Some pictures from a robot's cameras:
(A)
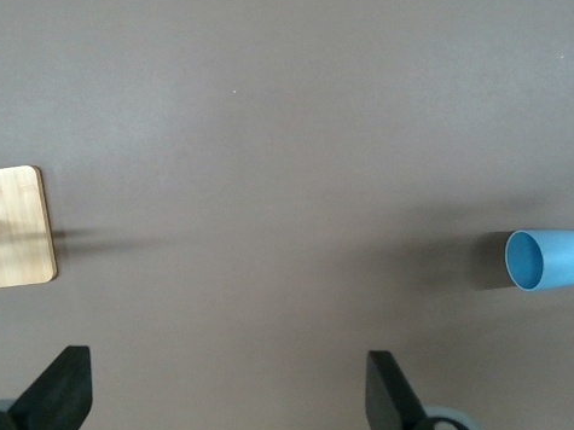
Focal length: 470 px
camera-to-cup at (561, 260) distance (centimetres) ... 59.4
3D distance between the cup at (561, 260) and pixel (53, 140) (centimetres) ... 66.5
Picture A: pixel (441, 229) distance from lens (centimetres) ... 65.1
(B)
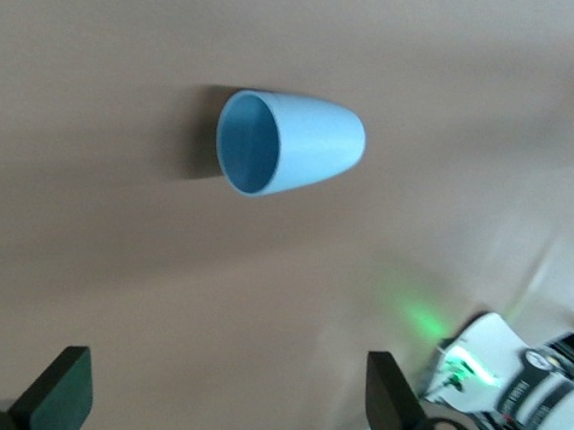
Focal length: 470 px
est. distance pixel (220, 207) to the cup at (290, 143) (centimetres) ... 11.4
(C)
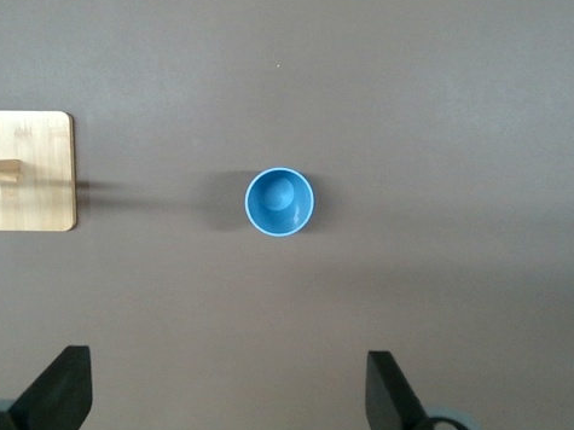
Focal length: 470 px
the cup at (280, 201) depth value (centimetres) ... 63.6
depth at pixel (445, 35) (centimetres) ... 62.4
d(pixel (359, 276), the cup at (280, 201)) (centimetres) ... 15.4
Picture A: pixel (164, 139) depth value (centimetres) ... 61.1
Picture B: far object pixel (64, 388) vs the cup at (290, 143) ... cup at (290, 143)
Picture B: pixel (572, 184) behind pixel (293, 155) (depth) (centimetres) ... 50.7
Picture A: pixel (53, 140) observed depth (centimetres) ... 60.2
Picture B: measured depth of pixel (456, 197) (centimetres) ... 63.3
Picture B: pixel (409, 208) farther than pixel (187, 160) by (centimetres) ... 21.8
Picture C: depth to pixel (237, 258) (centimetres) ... 64.9
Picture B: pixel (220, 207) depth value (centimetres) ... 41.1
